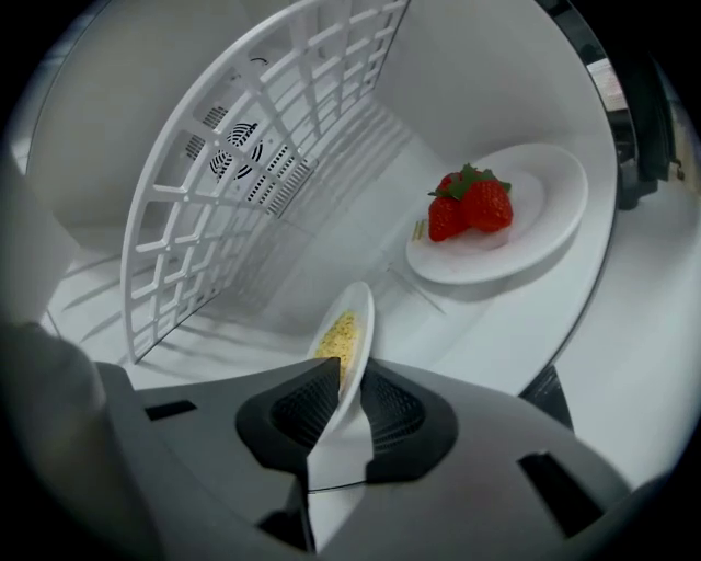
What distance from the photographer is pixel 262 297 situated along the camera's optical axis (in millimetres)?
233

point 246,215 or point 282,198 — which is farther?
point 282,198

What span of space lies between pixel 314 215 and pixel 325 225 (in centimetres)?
2.0

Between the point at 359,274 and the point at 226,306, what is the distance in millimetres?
195

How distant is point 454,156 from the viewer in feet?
0.535

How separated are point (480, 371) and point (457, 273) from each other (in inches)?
2.20

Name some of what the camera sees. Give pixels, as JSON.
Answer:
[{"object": "strawberry plate", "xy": [536, 240]}]

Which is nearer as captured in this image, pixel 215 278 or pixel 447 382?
pixel 447 382

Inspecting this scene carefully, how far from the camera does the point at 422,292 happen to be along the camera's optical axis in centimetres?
12.3

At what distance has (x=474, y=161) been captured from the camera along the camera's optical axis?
137mm

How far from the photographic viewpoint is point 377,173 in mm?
197

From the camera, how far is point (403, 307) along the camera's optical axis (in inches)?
5.19

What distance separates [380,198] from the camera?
20.9 centimetres

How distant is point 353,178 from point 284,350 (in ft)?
0.828

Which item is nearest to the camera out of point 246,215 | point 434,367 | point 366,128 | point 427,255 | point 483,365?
point 483,365

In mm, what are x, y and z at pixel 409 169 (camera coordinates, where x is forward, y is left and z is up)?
(197, -81, 150)

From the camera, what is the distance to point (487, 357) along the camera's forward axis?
6.2 cm

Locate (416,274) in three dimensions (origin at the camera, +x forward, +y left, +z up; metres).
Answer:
(0.141, -0.059, 0.003)
